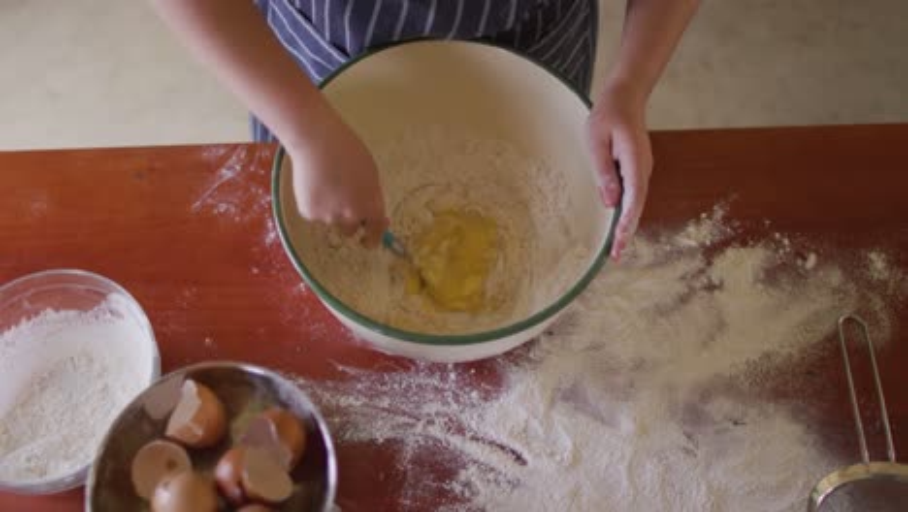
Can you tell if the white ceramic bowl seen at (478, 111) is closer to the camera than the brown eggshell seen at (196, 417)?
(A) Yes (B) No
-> B
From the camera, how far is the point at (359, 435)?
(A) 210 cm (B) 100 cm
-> B
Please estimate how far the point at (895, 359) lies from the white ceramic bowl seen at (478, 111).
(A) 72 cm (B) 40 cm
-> B
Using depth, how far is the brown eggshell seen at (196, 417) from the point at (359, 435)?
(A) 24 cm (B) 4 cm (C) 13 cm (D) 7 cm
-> C
